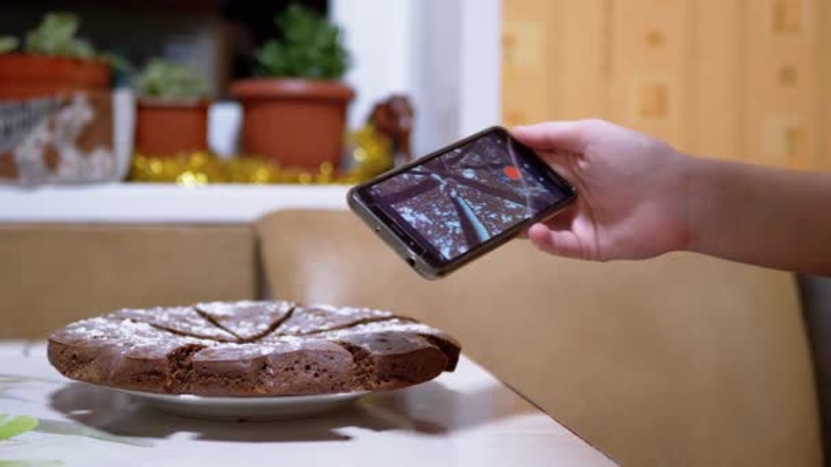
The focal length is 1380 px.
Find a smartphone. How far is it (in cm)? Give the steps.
Location: (459, 201)
Endpoints: (366, 223), (561, 176)
Size in pixels = √((561 - 366)² + (223 - 176)²) = 201 px
True size ≈ 13.1 cm
Distance from the camera = focal length × true size / size in pixels = 1380 × 13.1 / 201 = 89.9 cm
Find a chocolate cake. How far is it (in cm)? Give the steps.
Location: (250, 350)
Endpoints: (49, 350), (455, 350)
Size in pixels = 455 - 49 = 406 px
True size ≈ 24.2 cm
Distance from the camera = focal length × true size / size in pixels = 1380 × 24.2 / 406 = 82.3 cm
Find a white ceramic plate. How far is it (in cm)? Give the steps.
Location: (246, 406)
Endpoints: (118, 389), (364, 395)
Size in pixels = √((364 - 118)² + (395 - 389)²) = 246 px
True size ≈ 14.6 cm
Distance from the camera = focal length × true size / size in pixels = 1380 × 14.6 / 246 = 81.9 cm
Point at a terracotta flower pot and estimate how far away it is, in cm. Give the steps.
Location: (293, 119)
Endpoints: (231, 94), (343, 130)
Size in pixels = √((343 - 231)² + (130 - 94)²) = 118 px
True size ≈ 15.0 cm
Distance from the camera = focal length × true size / size in pixels = 1380 × 15.0 / 118 = 175.4 cm
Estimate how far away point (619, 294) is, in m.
1.247
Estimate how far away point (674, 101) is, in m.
1.672
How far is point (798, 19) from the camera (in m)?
1.687
